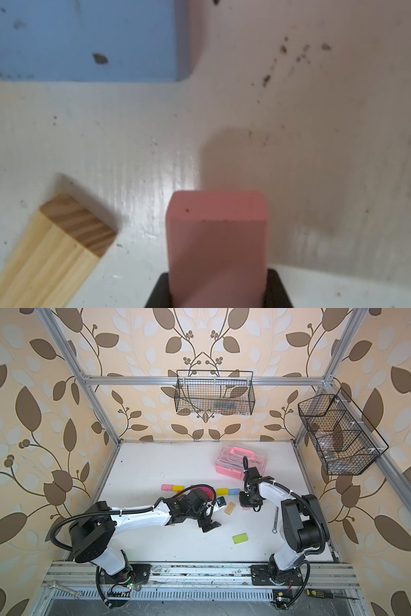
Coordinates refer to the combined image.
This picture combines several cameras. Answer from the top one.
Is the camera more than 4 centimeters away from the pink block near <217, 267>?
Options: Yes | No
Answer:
Yes
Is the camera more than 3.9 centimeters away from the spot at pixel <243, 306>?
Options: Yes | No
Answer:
Yes
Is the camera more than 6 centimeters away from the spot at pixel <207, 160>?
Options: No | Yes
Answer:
Yes
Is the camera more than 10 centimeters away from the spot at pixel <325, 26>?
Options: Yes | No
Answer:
No
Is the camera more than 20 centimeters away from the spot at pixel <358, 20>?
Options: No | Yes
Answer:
No
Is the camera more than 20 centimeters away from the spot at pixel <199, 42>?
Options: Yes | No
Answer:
No
